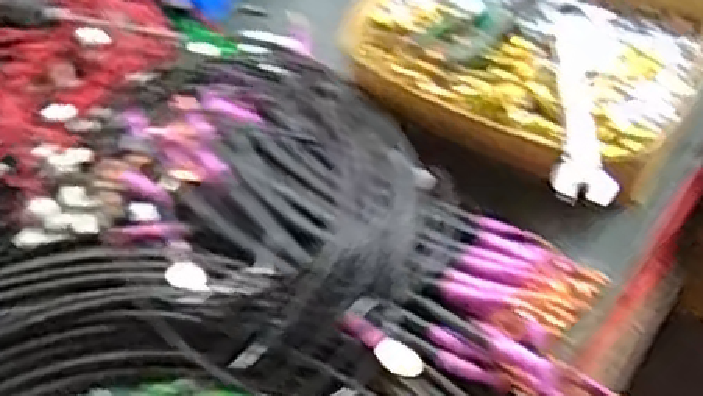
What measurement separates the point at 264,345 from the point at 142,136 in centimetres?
22.6

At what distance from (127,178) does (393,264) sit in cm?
22.8

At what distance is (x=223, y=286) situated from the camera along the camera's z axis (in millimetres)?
685

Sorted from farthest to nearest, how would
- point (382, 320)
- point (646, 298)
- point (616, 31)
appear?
point (646, 298) → point (616, 31) → point (382, 320)

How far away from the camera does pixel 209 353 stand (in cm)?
67.3

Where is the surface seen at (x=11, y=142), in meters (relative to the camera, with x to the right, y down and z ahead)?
(-0.272, -0.045, 0.792)

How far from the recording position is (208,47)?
82.8 centimetres

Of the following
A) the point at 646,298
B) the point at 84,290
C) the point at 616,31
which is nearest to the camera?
the point at 84,290

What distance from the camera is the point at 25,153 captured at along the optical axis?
791mm

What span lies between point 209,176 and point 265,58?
5.87 inches

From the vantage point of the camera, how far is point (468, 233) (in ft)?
2.266

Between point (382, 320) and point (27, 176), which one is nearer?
point (382, 320)

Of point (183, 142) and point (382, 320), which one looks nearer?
point (382, 320)

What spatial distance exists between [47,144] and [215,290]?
214 mm

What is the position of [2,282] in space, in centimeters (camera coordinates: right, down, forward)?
(-25.5, 6.2, 72.5)

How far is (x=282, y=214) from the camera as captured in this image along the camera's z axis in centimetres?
69.9

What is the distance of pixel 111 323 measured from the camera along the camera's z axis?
70.4 cm

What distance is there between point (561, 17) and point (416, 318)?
298 mm

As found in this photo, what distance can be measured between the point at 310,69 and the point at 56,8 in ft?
0.720

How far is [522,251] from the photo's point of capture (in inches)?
26.68

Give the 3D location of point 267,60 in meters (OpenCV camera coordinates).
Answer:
(-0.072, -0.118, 0.832)

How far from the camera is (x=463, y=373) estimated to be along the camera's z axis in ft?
2.089

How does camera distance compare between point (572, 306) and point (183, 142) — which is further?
point (183, 142)
